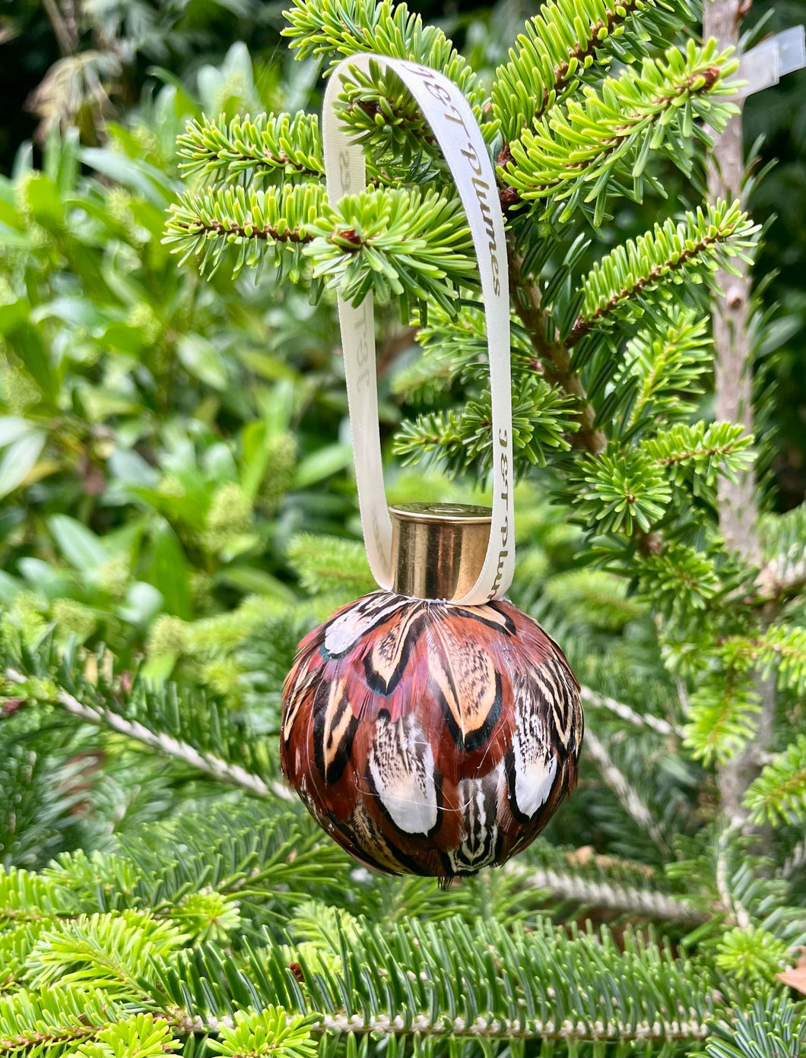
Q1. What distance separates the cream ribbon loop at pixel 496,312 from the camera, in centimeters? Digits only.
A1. 23.1

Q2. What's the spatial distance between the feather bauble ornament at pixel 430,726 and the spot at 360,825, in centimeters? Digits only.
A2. 2.9

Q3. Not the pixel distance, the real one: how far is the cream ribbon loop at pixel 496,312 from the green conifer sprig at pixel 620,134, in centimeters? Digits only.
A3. 4.1

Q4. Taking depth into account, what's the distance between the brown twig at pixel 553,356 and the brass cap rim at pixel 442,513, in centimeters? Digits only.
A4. 4.9

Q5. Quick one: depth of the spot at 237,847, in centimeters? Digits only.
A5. 31.8

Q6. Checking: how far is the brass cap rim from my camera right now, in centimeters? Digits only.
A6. 26.4

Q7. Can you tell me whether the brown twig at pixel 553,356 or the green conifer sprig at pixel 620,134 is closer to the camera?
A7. green conifer sprig

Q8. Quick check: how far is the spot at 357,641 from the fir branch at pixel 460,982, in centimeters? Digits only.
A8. 8.8

